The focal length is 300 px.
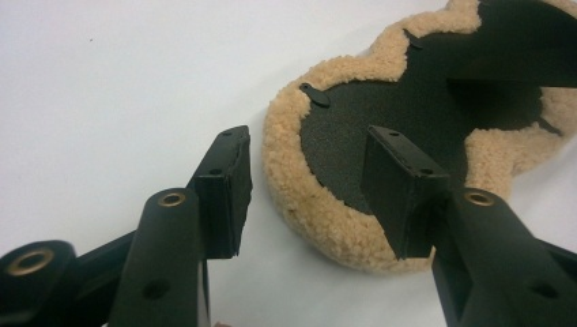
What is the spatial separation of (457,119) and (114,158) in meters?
0.20

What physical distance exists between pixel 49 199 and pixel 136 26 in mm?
153

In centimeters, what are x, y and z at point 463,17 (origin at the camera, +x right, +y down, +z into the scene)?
(13.0, -10.9, 21.8)

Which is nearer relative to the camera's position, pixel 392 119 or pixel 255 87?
pixel 392 119

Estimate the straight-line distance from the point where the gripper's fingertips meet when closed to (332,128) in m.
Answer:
0.06

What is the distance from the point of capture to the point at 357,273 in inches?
5.93

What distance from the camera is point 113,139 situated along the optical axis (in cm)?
18.1

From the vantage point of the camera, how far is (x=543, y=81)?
0.527 feet

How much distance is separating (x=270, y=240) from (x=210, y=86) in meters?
0.12

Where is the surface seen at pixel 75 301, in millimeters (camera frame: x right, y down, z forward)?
(-43, 28, 59)

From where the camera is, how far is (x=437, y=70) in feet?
0.63

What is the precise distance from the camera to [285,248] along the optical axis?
155mm

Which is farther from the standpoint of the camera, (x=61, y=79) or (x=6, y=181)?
(x=61, y=79)

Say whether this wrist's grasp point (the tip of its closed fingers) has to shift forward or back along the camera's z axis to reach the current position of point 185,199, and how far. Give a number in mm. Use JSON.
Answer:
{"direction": "back", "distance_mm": 32}

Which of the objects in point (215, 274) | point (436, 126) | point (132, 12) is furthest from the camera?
point (132, 12)

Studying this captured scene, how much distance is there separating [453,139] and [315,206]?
0.302ft

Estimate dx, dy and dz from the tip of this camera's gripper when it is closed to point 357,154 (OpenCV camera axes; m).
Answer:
(0.032, 0.000, 0.049)

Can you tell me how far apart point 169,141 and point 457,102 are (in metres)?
0.18

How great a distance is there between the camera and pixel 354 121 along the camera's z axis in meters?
0.17

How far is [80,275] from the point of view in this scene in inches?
2.45

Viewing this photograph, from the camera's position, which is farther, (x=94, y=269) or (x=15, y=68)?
(x=15, y=68)

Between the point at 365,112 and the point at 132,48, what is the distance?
182 millimetres

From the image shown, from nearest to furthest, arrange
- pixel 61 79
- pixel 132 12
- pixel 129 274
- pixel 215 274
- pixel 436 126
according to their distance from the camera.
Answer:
pixel 129 274 → pixel 215 274 → pixel 436 126 → pixel 61 79 → pixel 132 12

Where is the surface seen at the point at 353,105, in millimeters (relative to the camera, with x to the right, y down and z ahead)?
(38, -34, 174)

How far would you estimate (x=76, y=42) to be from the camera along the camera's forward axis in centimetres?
22.3

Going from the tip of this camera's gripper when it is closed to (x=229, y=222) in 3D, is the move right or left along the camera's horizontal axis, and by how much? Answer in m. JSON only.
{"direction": "left", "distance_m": 0.021}

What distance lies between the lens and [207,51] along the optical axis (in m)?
0.23
